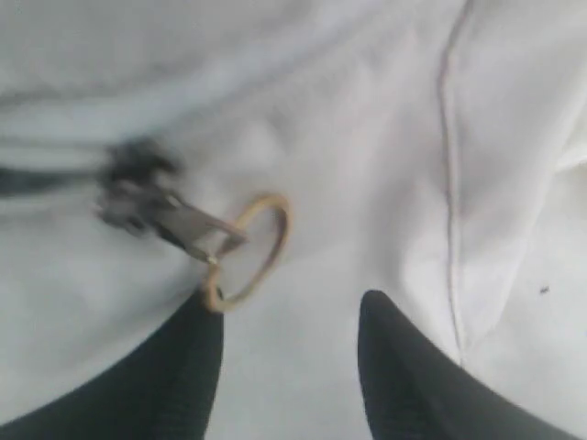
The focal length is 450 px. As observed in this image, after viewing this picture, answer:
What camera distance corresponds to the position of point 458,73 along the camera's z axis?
12.9cm

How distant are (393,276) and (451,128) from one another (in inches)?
1.90

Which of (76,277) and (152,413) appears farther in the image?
(76,277)

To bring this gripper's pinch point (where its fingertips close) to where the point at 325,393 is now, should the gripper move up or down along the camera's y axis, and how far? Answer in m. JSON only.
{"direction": "down", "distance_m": 0.028}

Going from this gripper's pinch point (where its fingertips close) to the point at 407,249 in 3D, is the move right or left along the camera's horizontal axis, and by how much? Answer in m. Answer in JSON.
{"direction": "right", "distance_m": 0.037}

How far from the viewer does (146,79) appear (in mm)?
128

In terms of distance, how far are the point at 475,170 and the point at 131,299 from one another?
0.11 metres

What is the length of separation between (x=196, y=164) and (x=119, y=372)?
0.07m

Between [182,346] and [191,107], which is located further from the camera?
[191,107]

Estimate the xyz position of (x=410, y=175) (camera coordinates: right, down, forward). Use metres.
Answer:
(0.036, -0.008, 0.139)

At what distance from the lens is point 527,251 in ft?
0.47

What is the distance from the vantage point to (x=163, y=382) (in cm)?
7.3

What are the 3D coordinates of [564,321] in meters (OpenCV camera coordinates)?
(0.087, 0.039, 0.146)

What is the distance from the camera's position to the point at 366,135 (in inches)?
5.36

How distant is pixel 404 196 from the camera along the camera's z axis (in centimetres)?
14.0

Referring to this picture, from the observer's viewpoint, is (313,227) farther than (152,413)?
Yes

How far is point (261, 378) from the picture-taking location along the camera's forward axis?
0.14m

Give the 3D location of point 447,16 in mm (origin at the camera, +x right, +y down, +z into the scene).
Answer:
(43, -51, 126)

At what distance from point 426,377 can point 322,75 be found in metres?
0.09

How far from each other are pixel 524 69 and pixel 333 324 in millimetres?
93

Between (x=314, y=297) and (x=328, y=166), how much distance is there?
0.137ft

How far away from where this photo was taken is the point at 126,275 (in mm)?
132

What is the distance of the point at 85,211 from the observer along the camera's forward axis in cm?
13.2

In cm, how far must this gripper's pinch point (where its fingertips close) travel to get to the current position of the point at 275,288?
2.3

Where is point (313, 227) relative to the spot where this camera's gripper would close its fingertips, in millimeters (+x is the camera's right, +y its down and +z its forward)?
(7, -23, 21)
